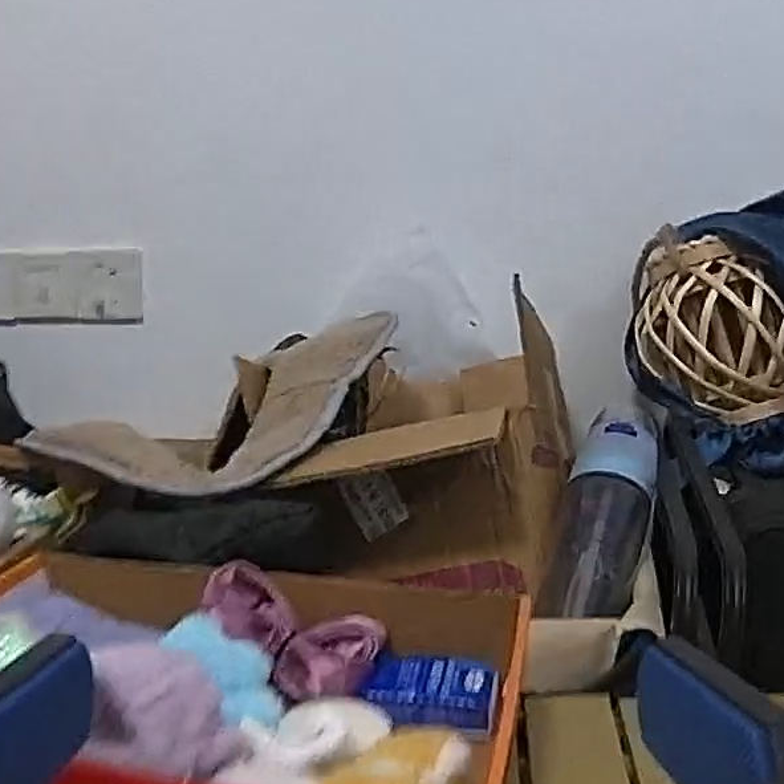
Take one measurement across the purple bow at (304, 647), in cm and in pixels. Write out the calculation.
Actual span ~ 10.1 cm
Edges: (202, 601), (365, 675)
Span in the image = sqrt((365 - 202)**2 + (675 - 601)**2) = 179 px
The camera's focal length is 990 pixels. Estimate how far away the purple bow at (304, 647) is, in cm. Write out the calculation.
Depth = focal length * actual span / span in the image = 990 * 10.1 / 179 = 55.9 cm
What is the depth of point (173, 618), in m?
0.611
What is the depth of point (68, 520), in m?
0.783
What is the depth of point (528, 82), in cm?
105.6
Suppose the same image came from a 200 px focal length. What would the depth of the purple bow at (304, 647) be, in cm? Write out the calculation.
Depth = focal length * actual span / span in the image = 200 * 10.1 / 179 = 11.3 cm
